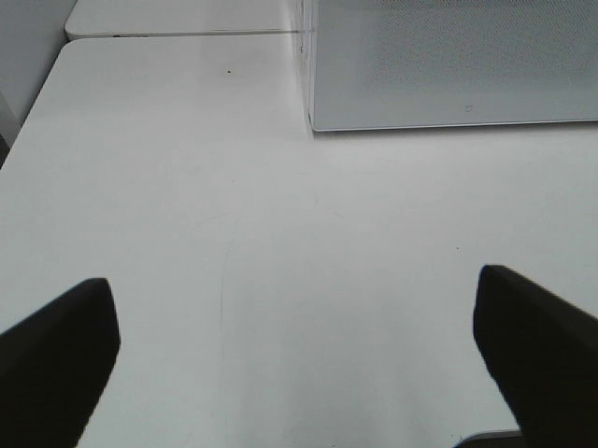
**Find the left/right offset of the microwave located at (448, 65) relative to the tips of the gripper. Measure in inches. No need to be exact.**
Right 6in.

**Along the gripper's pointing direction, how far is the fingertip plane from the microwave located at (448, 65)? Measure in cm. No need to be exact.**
Around 38cm.

